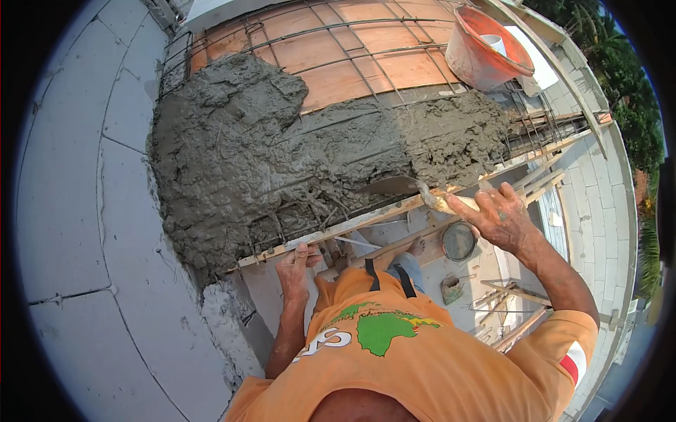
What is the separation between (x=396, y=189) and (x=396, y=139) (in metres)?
0.099

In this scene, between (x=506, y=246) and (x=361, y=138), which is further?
(x=361, y=138)

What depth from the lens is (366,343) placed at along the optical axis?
241mm

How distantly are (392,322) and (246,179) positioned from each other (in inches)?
14.16

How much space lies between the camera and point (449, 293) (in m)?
3.090

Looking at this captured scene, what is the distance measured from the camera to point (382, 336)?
0.804ft

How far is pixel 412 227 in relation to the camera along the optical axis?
3256 mm

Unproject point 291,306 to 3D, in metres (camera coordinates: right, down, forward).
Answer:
(-0.100, 0.179, 0.369)

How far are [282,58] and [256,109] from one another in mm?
180

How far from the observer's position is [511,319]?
3.585 m

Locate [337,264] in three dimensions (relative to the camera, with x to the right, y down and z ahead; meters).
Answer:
(-0.049, 0.340, 1.369)

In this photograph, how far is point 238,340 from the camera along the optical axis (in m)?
0.369

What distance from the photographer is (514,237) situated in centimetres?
23.6

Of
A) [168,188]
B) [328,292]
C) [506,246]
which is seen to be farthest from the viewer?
[328,292]

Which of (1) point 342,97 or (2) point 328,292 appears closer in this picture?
(1) point 342,97

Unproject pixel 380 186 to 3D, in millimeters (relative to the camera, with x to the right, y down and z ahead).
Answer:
(68, -49, 416)

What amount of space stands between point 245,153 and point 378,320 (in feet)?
1.269

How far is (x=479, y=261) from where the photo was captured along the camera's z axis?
3.372 meters

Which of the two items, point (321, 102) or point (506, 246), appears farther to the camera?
point (321, 102)

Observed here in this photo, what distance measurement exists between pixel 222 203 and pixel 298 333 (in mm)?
302

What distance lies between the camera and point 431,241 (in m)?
1.324

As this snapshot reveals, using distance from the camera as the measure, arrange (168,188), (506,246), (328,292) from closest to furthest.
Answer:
(506,246)
(168,188)
(328,292)

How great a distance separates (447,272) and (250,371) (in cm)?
369.2
